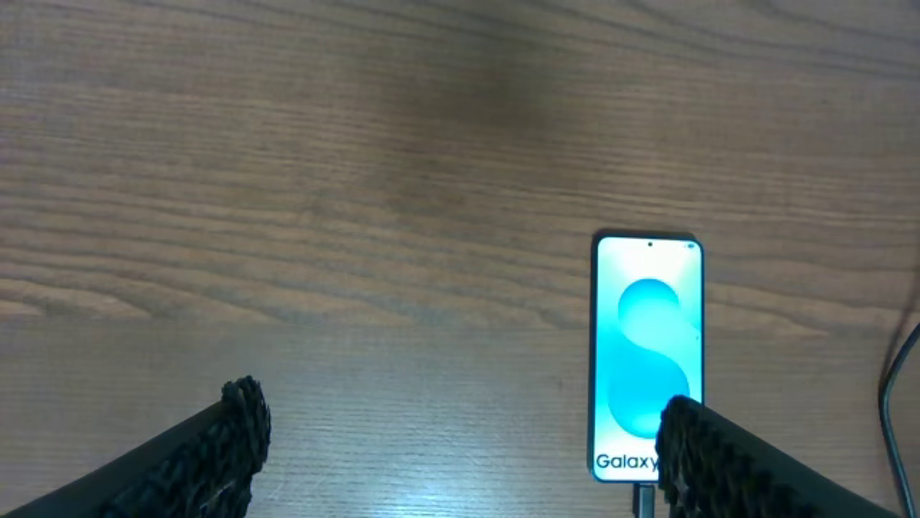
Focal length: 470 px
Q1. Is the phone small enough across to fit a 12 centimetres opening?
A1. Yes

